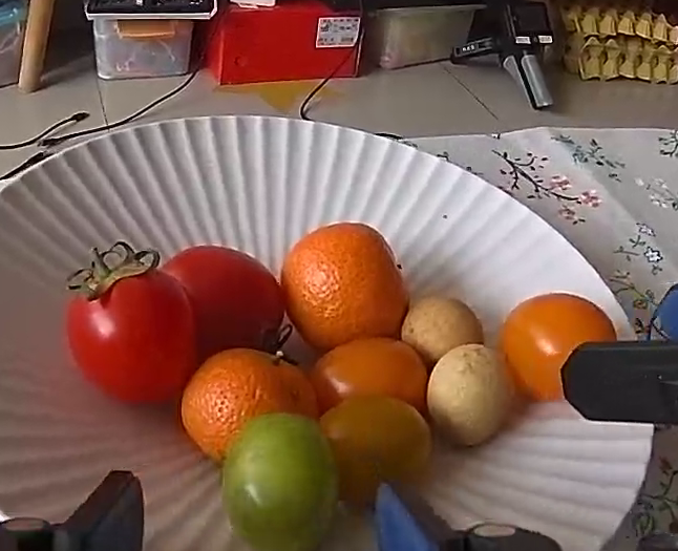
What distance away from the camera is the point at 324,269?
0.761 ft

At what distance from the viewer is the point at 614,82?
54.84 inches

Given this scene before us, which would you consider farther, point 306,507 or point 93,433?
point 93,433

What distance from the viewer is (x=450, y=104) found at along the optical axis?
1199 mm

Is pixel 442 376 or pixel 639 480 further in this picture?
pixel 442 376

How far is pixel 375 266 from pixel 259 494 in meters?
0.090

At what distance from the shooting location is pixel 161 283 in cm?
19.9

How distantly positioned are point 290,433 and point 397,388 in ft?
0.165

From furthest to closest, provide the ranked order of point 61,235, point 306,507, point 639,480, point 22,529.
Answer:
1. point 61,235
2. point 639,480
3. point 306,507
4. point 22,529

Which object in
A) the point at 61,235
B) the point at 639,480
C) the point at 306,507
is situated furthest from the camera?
the point at 61,235

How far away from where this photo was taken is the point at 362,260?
0.234m

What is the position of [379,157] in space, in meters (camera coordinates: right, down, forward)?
(0.016, -0.045, 0.297)

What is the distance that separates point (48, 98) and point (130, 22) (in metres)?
0.161

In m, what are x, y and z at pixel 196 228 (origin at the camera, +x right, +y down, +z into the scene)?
(-0.049, -0.017, 0.268)

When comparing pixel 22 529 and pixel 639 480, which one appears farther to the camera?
pixel 639 480

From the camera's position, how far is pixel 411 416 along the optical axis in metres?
0.197

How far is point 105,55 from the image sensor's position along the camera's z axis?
1082 millimetres

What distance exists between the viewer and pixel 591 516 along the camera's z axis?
181 mm

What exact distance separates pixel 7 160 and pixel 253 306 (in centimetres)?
81.8

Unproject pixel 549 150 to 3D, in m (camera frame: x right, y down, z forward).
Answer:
(0.108, -0.064, 0.387)

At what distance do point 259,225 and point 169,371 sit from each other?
0.302ft

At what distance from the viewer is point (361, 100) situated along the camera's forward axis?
116.1cm

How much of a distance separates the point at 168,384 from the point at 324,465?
0.170 feet
